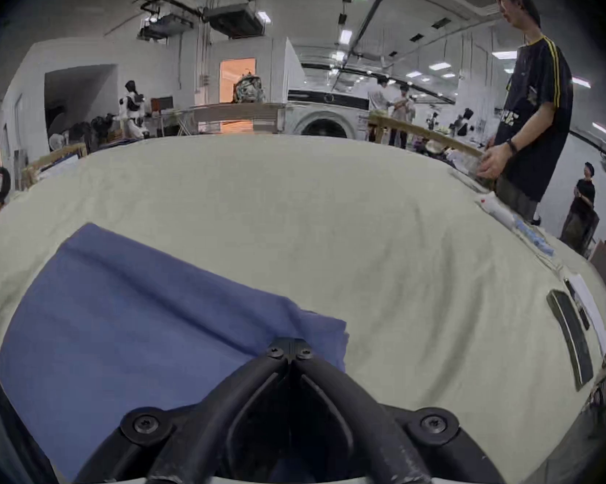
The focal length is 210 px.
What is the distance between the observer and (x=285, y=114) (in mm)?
1279

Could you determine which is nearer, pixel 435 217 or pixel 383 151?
pixel 435 217

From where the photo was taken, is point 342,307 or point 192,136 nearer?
point 342,307

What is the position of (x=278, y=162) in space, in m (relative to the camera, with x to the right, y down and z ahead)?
(-0.053, -0.178, 0.438)

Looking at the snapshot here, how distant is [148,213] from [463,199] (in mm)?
629

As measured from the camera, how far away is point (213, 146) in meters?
0.598

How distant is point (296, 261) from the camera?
0.602ft

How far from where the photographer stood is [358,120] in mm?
1271

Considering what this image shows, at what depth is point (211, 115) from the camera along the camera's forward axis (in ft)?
4.506

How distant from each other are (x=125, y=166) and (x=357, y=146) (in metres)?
0.817

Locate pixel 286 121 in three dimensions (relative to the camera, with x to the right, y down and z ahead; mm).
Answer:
(-106, -856, 1316)

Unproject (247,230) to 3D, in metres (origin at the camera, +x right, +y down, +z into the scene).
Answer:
(-0.059, -0.012, 0.215)

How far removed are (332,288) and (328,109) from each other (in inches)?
56.77

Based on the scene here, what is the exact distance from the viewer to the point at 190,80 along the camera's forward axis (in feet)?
13.035

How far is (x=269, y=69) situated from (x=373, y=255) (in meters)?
6.602

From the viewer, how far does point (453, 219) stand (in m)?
0.296

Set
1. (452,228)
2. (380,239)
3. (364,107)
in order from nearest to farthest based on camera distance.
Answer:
(380,239) → (452,228) → (364,107)

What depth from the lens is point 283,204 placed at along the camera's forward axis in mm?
271

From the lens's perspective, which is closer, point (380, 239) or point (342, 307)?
point (342, 307)

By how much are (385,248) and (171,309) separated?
20.5cm

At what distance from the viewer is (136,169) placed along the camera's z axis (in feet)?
1.286

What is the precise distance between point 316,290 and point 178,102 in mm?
6669

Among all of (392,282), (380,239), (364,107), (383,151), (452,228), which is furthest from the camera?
(364,107)
